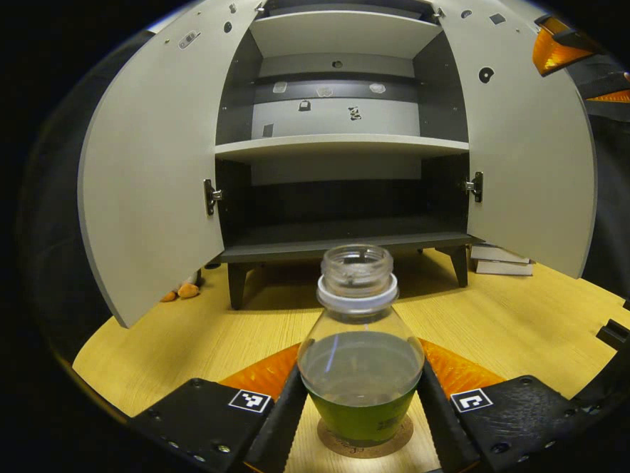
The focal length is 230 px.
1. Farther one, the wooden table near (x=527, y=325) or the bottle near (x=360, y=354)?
The wooden table is the more distant one.
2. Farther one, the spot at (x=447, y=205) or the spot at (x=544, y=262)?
The spot at (x=447, y=205) is the more distant one.
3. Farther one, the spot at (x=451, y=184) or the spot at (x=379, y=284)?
The spot at (x=451, y=184) is the more distant one.
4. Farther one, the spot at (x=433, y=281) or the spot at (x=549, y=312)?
The spot at (x=433, y=281) is the more distant one.
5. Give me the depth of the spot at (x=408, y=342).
The camera is 8.5 centimeters from the spot at (x=408, y=342).
